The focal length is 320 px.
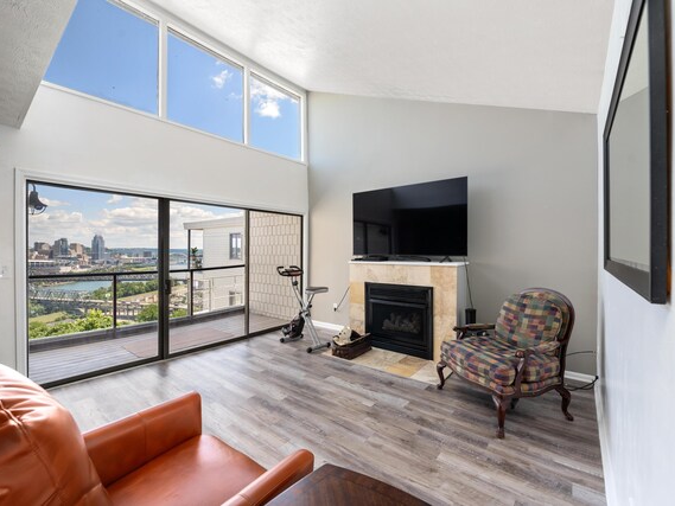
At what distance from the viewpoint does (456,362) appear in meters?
2.72

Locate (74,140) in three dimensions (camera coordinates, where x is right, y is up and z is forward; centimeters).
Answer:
(-261, 112, 311)

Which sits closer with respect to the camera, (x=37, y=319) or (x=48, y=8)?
(x=48, y=8)

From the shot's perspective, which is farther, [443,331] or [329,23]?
[443,331]

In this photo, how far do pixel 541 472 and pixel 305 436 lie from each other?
1.52 m

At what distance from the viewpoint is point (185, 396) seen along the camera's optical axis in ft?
5.22

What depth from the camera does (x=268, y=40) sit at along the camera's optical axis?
143 inches

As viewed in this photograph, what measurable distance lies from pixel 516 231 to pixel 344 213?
2.44 meters

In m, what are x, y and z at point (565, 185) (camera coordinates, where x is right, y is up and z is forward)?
(2.30, 0.68, 3.22)

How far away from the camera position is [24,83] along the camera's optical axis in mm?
2126

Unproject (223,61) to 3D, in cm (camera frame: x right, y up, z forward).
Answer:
(-165, 278, 456)

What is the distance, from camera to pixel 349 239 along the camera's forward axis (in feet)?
16.4

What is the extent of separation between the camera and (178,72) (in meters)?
4.05

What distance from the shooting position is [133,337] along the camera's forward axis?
14.2ft

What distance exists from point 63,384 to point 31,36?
2989mm

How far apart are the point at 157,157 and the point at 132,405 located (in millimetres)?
2654

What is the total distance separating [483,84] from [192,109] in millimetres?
3502

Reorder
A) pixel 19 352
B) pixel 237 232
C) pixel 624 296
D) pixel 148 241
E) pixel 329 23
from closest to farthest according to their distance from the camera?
pixel 624 296, pixel 329 23, pixel 19 352, pixel 148 241, pixel 237 232

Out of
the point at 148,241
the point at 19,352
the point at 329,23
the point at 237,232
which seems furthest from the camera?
the point at 237,232

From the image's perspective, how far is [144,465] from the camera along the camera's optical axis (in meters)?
1.37

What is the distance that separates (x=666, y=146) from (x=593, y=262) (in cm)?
304

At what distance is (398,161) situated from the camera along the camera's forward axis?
443cm

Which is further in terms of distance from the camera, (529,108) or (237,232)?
(237,232)
